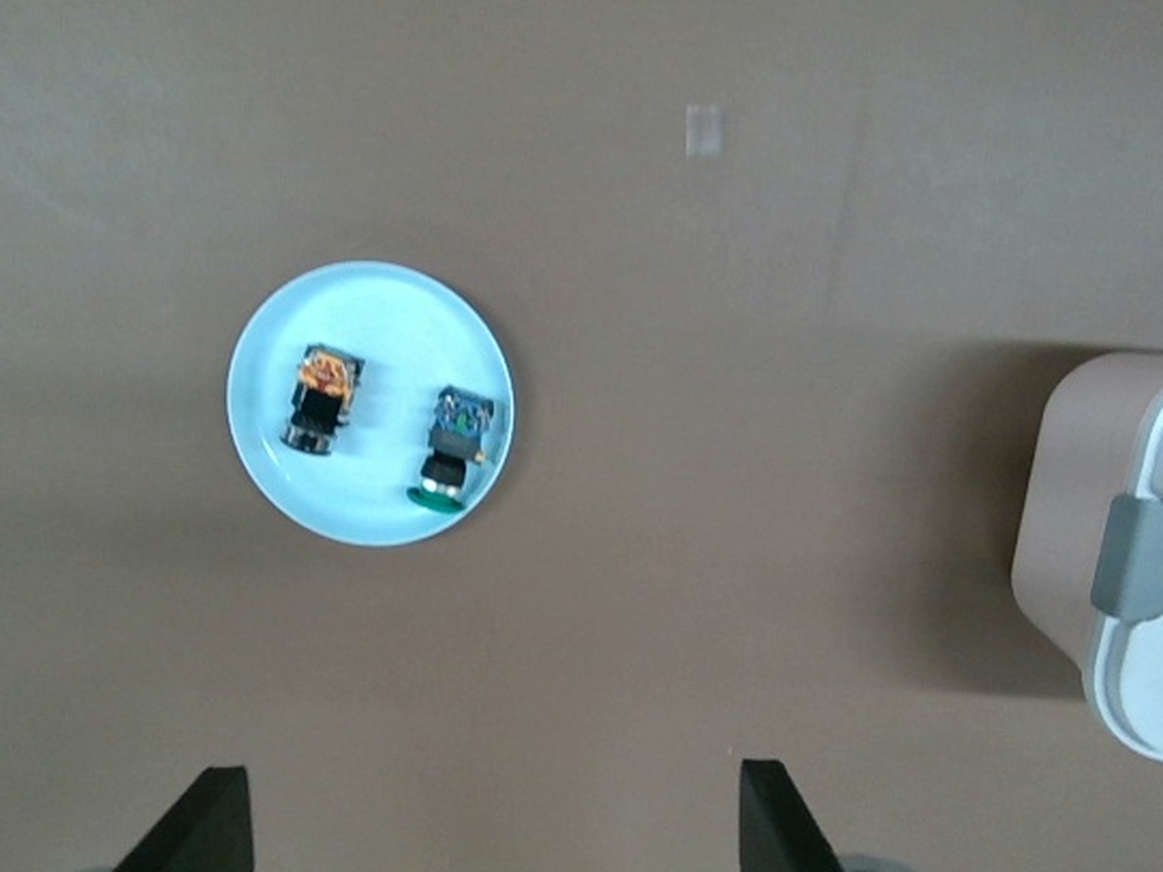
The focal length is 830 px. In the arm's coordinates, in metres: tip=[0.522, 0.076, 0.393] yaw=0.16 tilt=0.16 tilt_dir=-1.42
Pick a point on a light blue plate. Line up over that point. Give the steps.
Light blue plate: pixel (388, 315)
Where the gripper would land: (539, 412)
Error right in the picture ≈ -0.097 m
Error up in the picture ≈ 0.066 m
Picture right, in the arm's axes = (cos(yaw), sin(yaw)) = (cos(0.16), sin(0.16)) = (0.987, 0.159)
Picture up, in the arm's axes = (-sin(yaw), cos(yaw)) = (-0.159, 0.987)
Move = error right * picture right + error up * picture up = -0.097 * (0.987, 0.159) + 0.066 * (-0.159, 0.987) = (-0.106, 0.050) m
New position = tip + move = (0.522, 0.076) + (-0.106, 0.050) = (0.416, 0.126) m
Length of the move = sqrt((-0.106)^2 + 0.050^2) = 0.117 m
Lined up already (within 0.02 m)? 0.117 >= 0.02, so no
